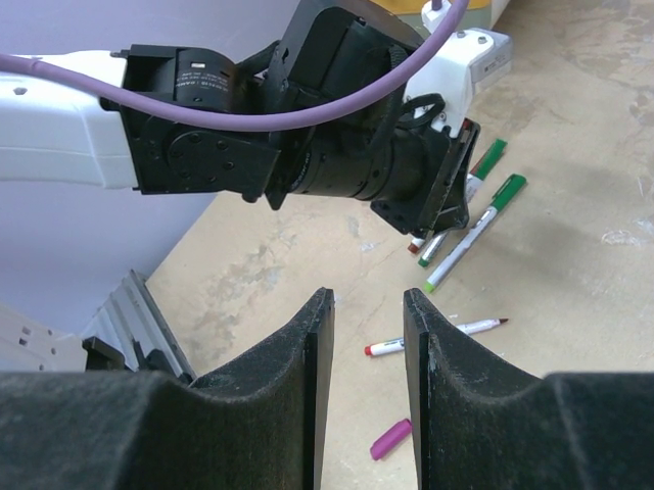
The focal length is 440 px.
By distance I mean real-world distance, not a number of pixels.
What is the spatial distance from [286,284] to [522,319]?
10.96 inches

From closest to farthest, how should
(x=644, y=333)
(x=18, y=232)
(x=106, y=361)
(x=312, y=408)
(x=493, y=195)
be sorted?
(x=312, y=408), (x=644, y=333), (x=493, y=195), (x=106, y=361), (x=18, y=232)

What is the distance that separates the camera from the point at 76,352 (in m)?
0.438

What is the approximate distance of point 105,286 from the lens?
73.9cm

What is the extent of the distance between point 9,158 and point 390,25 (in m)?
0.205

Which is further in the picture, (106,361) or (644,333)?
(106,361)

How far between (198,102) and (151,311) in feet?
1.643

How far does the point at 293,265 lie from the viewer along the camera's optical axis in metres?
0.542

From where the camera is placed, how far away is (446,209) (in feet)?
1.217

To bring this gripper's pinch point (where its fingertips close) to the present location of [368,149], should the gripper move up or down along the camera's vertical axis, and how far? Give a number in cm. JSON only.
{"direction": "up", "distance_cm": 7.7}

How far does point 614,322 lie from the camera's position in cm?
30.7

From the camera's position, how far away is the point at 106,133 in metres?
0.230

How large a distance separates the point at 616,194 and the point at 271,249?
394 millimetres

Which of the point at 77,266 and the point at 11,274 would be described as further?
the point at 77,266

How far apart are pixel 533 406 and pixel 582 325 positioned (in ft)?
1.108

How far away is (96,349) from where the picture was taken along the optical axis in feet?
1.596

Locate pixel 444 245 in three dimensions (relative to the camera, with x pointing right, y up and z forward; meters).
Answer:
(0.117, 0.000, 0.429)

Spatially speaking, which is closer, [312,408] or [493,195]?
[312,408]

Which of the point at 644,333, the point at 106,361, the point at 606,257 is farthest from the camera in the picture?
the point at 106,361

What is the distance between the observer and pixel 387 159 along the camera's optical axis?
0.979 ft

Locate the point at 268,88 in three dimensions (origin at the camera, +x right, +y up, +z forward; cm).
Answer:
(-3.3, 9.0, 25.9)

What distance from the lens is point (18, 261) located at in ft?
2.147

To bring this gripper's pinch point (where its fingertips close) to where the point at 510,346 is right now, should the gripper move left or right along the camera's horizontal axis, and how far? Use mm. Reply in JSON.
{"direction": "right", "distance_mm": 135}

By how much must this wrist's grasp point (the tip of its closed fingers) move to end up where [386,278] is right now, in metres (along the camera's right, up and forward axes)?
(0.048, -0.016, 0.303)

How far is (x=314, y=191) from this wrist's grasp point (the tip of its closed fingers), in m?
0.146

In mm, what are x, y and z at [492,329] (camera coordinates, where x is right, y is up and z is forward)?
(140, -71, 361)

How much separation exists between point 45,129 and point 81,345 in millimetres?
287
